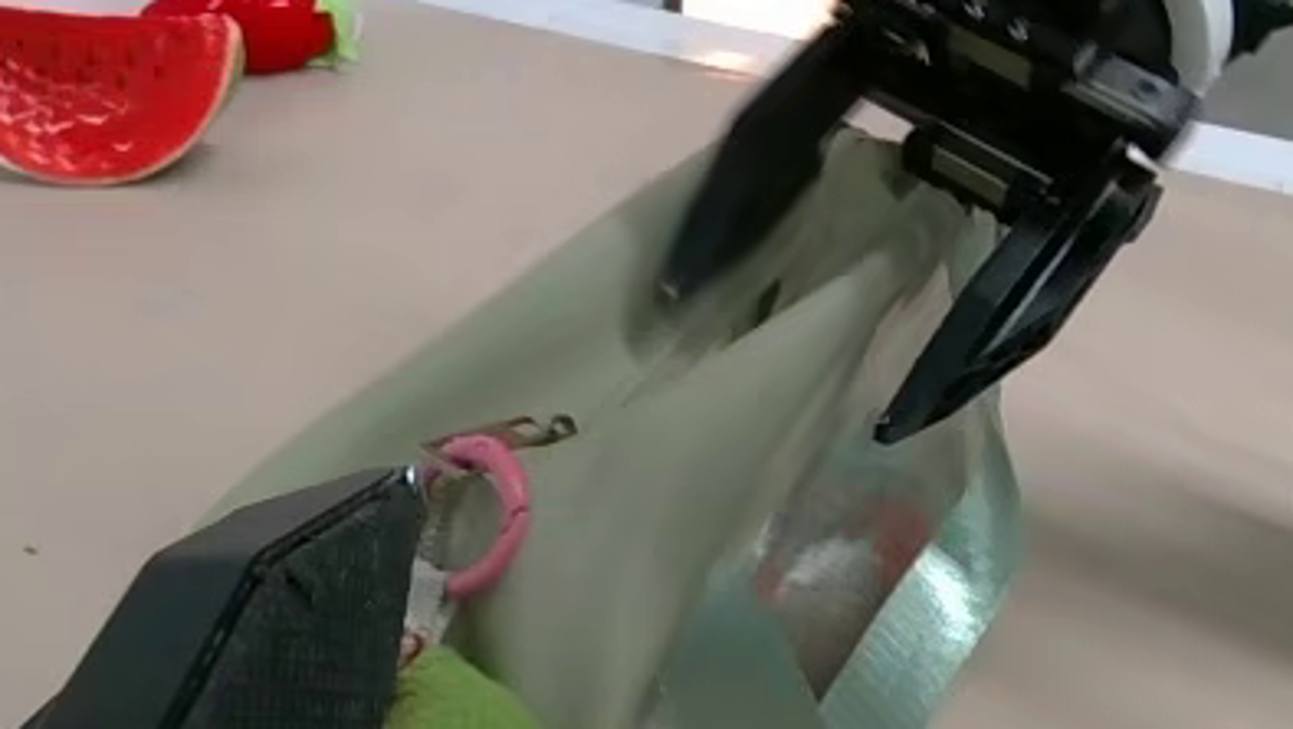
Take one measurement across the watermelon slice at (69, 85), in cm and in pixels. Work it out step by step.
Actual size ≈ 7.7 cm
Edges: (64, 180), (73, 13)
Size in pixels = sqrt((73 - 64)^2 + (180 - 13)^2) = 167 px
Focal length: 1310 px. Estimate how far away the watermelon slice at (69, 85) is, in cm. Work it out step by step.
Distance = focal length * actual size / size in pixels = 1310 * 7.7 / 167 = 60.4 cm
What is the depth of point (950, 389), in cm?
23.6
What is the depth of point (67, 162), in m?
0.582
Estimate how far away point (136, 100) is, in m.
0.584
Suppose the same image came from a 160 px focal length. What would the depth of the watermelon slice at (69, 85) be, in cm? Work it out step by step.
Distance = focal length * actual size / size in pixels = 160 * 7.7 / 167 = 7.4 cm
